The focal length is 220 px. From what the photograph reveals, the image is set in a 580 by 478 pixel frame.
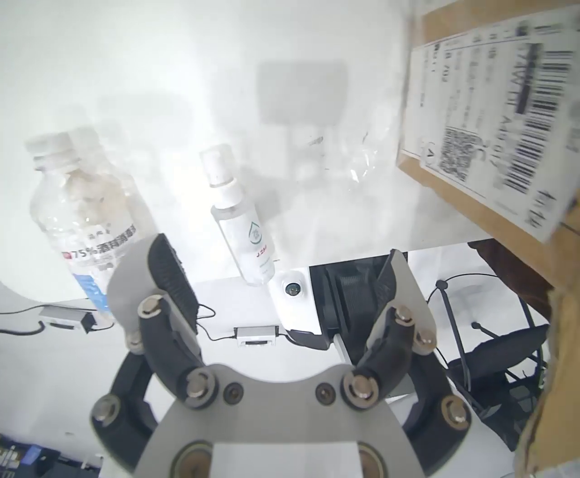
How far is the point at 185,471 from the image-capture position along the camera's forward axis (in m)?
0.05

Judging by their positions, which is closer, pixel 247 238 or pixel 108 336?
pixel 247 238

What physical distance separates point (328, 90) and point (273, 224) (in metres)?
0.13

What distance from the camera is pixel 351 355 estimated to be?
0.70 m

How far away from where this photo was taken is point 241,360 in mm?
1529

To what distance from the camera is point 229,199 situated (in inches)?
7.51

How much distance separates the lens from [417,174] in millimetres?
181

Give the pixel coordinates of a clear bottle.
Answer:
(86, 226)

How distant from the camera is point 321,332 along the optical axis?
2.688 ft

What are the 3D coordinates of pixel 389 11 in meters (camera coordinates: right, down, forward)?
(0.077, -0.164, 0.140)

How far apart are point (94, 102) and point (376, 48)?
224 mm

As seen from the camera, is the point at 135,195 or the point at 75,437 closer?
the point at 135,195

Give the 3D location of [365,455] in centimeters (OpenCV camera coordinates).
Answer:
(2.0, 5.1, 4.8)

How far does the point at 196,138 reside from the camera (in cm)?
18.5

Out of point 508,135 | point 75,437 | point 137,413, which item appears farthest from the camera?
point 75,437

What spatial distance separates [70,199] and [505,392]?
1.70 m

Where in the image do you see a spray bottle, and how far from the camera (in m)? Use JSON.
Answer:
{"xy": [239, 226], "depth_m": 0.196}

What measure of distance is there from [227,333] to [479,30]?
59.27 inches

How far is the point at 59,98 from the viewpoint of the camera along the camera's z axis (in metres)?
0.15
